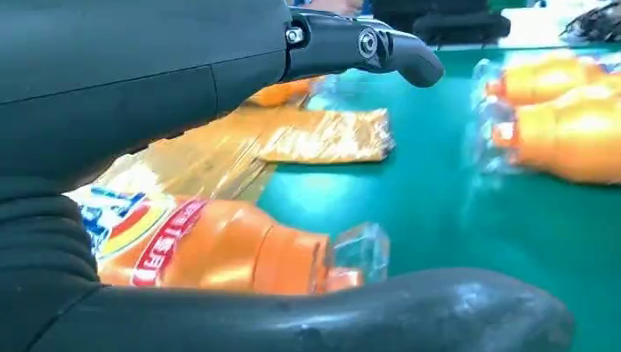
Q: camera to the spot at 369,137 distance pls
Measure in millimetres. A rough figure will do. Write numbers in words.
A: Three hundred ninety-one millimetres
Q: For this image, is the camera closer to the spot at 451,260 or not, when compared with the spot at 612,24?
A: Yes
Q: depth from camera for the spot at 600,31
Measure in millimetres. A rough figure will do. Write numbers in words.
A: Six hundred thirty millimetres
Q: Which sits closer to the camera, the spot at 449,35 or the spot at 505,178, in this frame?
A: The spot at 505,178
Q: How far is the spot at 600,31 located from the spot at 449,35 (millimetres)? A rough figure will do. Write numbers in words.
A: Two hundred sixty millimetres
